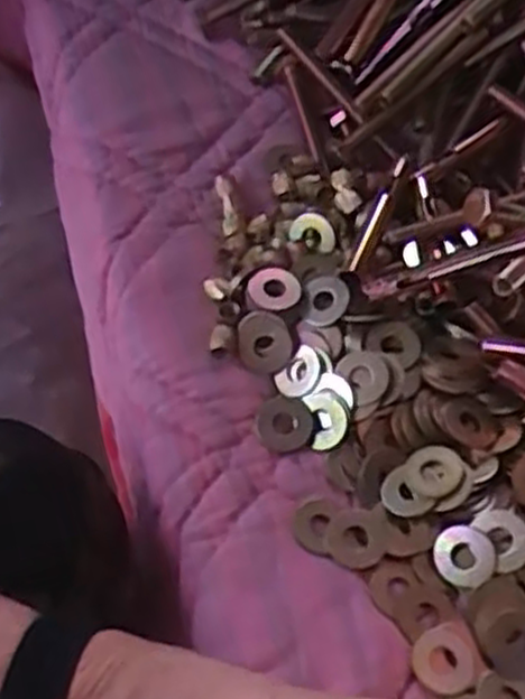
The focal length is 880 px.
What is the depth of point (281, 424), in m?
0.393
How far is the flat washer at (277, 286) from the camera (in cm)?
40.9
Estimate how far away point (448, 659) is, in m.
0.339
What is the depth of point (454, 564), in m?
0.359
